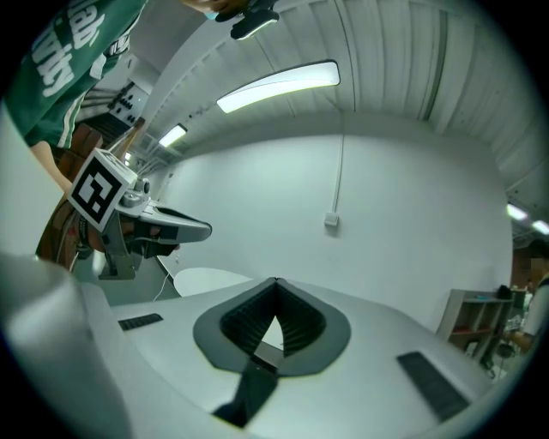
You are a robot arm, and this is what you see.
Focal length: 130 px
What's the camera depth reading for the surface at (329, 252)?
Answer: 81.4 cm
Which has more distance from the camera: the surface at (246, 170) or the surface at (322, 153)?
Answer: the surface at (246, 170)
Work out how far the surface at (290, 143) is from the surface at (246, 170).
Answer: 57.5 cm
